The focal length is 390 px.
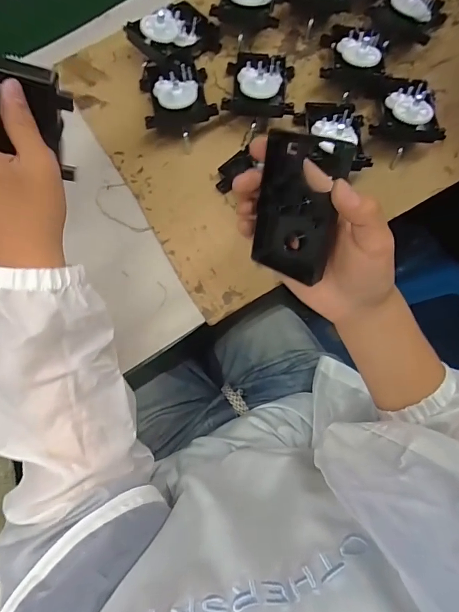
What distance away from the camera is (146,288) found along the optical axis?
0.443m

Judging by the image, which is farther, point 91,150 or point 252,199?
point 91,150

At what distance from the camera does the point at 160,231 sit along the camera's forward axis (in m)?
0.453

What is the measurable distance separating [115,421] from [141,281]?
0.553 ft

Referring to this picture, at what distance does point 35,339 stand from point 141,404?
26.8 centimetres

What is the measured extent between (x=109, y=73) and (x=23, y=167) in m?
0.298

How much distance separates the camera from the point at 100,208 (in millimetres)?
454

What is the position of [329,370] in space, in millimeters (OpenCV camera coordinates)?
(133, 85, 512)

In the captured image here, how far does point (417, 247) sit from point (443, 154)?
0.594 meters

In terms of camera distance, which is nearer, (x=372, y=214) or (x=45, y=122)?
(x=372, y=214)

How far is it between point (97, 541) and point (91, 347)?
0.147 m

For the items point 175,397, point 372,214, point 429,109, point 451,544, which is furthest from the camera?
point 175,397

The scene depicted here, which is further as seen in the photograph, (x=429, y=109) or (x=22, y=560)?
(x=429, y=109)

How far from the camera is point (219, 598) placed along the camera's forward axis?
8.85 inches

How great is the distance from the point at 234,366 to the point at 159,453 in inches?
6.42

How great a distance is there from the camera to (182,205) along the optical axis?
0.458 meters

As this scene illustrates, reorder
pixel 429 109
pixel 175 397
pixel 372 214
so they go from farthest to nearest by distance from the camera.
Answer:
pixel 175 397
pixel 429 109
pixel 372 214

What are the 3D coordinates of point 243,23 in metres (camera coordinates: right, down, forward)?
(0.018, -0.369, 0.505)

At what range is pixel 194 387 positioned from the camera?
57.3 centimetres

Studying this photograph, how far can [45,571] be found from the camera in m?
0.277

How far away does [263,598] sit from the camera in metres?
0.215

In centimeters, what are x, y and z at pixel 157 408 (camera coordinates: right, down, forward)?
(-10.0, 14.2, 53.3)

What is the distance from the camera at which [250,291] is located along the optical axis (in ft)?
1.436
